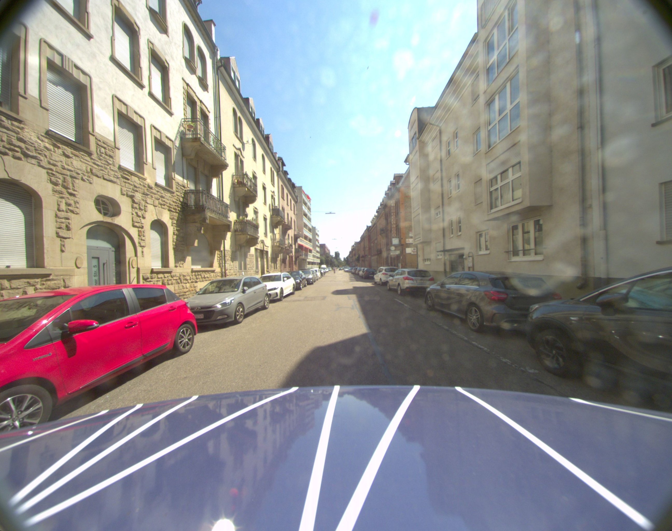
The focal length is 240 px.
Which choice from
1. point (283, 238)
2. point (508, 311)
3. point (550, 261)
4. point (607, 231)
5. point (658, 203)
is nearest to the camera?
point (508, 311)

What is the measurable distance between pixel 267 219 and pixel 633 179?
25.5 meters

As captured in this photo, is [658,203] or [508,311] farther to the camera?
[658,203]

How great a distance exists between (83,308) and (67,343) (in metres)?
0.67

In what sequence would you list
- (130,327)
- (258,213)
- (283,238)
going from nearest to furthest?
(130,327)
(258,213)
(283,238)

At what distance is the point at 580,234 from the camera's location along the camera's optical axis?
728cm

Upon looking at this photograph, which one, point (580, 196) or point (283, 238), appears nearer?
point (580, 196)

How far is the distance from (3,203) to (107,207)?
2585 mm

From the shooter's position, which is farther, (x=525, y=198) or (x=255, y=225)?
(x=255, y=225)

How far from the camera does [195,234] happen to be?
37.5 feet

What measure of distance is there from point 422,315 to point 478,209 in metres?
8.24

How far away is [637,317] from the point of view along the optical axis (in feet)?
8.15

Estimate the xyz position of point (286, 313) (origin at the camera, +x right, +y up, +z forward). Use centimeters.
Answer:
(-195, -175, 911)

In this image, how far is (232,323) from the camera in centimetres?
689

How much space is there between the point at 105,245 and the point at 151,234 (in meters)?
1.95

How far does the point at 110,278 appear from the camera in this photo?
791 centimetres

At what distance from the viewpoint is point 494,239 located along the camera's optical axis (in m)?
11.5

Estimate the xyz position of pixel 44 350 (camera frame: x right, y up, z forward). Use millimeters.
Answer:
(-3159, -888, 2547)

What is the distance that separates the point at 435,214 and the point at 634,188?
13380 millimetres

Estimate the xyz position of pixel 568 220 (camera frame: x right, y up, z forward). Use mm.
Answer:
(7527, 1557, 7692)

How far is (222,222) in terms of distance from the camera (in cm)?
1323

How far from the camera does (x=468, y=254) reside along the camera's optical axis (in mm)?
14037

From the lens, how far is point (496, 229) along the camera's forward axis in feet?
37.2
